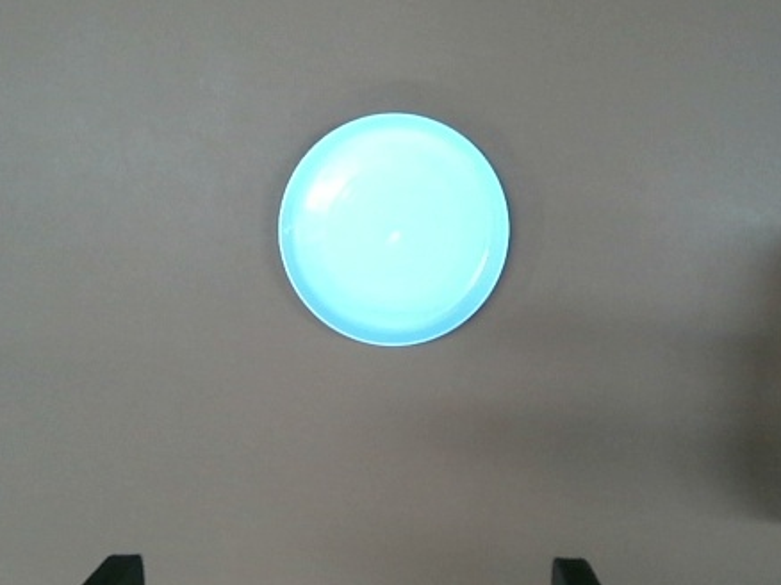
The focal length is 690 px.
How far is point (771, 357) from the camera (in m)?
0.59
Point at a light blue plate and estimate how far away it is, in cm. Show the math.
Pixel: (394, 207)
Opposite edges: (279, 230), (509, 230)
Size in pixels = 509 - 279 = 230 px
Actual size ≈ 18.6 cm
Depth = focal length · actual size / size in pixels = 690 · 18.6 / 230 = 55.8 cm
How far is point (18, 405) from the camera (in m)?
0.60
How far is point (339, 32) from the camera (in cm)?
55.3
